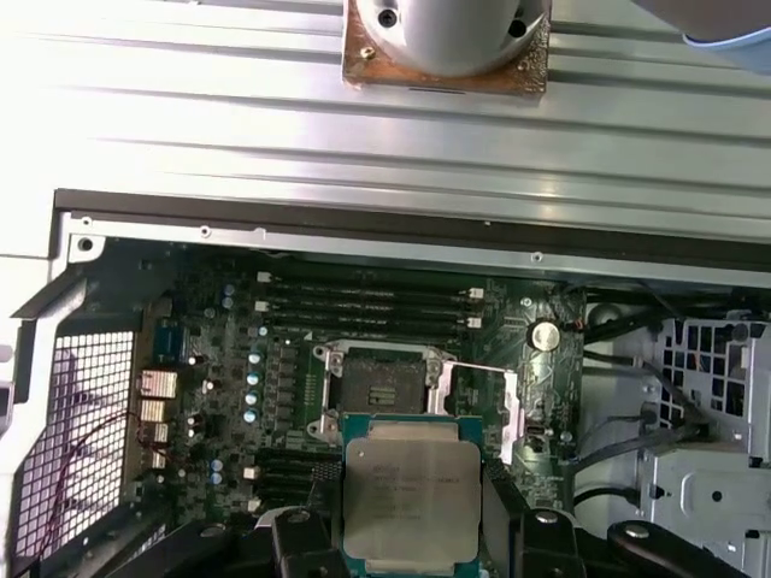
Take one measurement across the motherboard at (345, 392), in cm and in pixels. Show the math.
Physical span ≈ 30.1 cm
Endpoints: (143, 382), (578, 405)
Span in pixels = √((578 − 143)² + (405 − 382)²) = 436 px
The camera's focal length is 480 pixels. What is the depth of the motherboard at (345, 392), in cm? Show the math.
Distance = focal length × physical span / span in pixels = 480 × 30.1 / 436 = 33.1 cm
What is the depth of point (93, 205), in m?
0.196
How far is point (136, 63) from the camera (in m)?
0.373
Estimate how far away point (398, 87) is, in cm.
37.3
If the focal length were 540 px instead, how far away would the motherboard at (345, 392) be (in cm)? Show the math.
Distance = focal length × physical span / span in pixels = 540 × 30.1 / 436 = 37.3 cm
